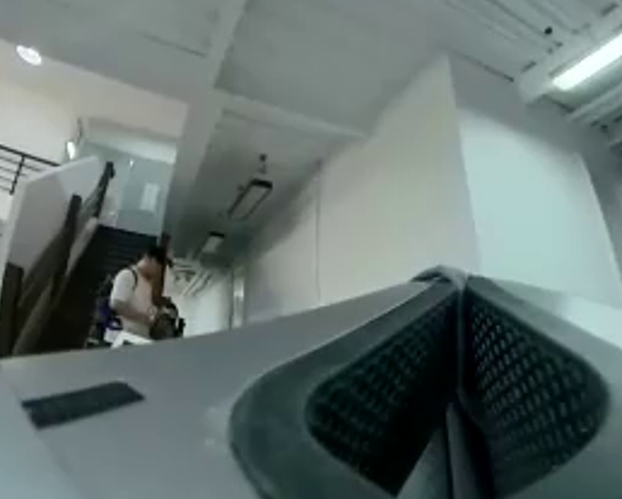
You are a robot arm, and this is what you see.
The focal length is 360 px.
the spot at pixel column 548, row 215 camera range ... 1.97 metres
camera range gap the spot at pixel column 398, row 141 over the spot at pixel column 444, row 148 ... 0.47 metres
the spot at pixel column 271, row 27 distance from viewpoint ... 2.03 metres
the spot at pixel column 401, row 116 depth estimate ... 2.44 metres
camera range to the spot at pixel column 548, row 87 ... 1.99 metres
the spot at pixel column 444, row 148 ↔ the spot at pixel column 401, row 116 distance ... 0.62 metres
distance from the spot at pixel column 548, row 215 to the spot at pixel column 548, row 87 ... 0.95 metres
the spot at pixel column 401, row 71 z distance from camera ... 2.29 metres
